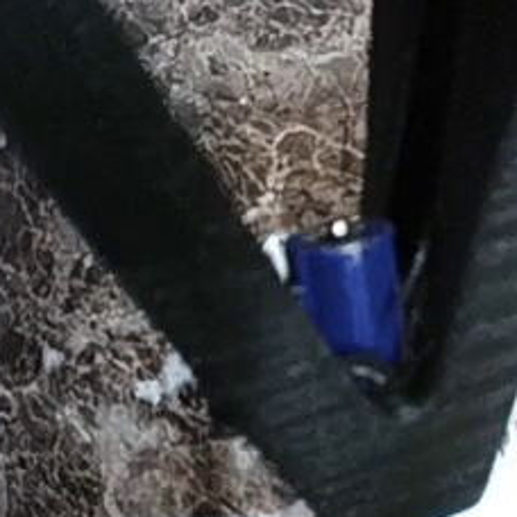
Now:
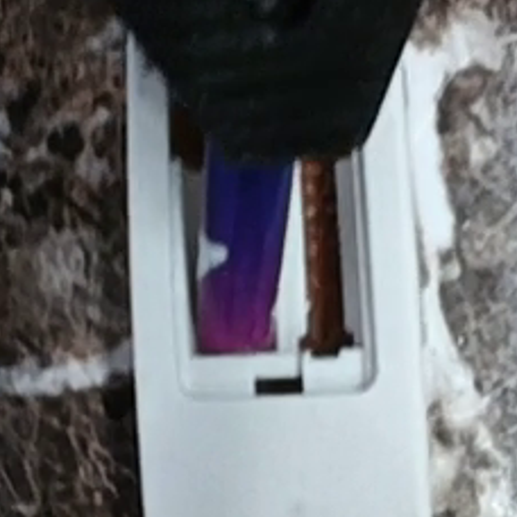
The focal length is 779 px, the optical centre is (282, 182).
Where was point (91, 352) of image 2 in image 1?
[276, 508]
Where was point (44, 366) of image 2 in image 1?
out of view
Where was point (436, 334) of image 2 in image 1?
out of view
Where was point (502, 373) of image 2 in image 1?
out of view
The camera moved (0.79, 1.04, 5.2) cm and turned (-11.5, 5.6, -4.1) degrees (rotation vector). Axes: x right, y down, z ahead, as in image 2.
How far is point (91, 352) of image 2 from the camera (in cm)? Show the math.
Match in image 1: (276, 508)
Lens distortion: too large to triangulate
Depth by eye ~ 11.1 cm
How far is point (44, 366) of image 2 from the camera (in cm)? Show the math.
Match in image 1: out of view, so can't triangulate
Depth by eye ~ 11.1 cm
